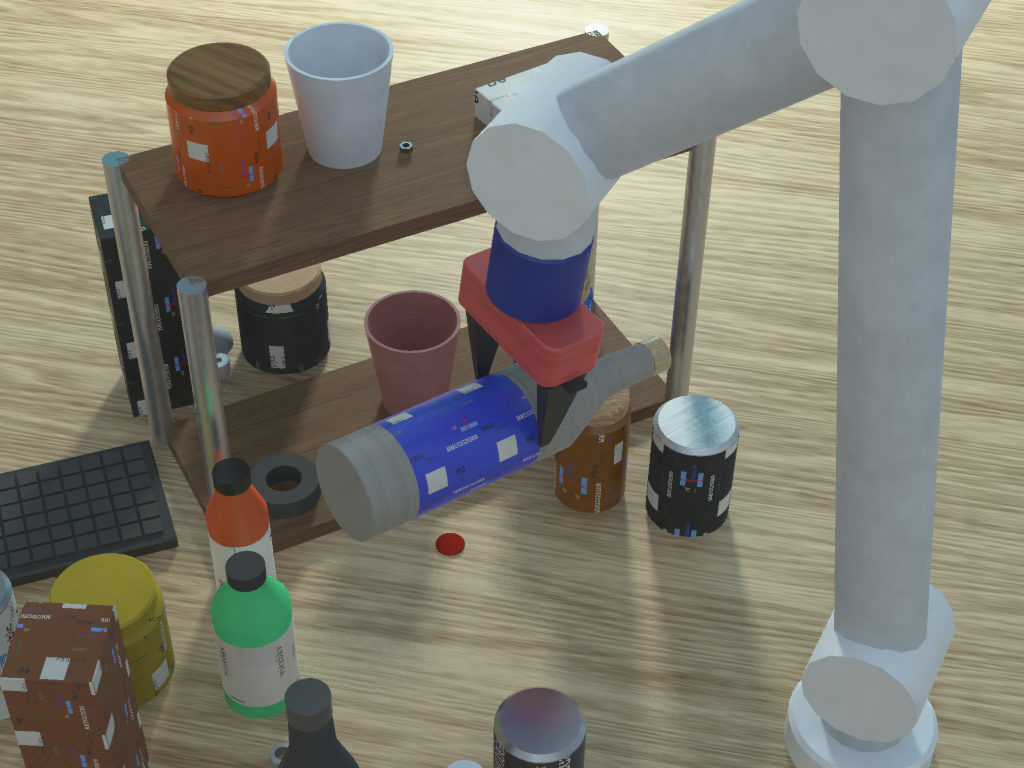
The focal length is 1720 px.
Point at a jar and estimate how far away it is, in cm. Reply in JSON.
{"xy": [285, 321], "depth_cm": 161.8}
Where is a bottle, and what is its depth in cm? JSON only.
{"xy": [461, 442], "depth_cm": 125.2}
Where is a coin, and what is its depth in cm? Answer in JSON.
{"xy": [450, 544], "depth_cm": 150.9}
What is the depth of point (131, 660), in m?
1.334
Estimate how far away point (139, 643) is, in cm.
132.9
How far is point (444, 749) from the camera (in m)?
1.352
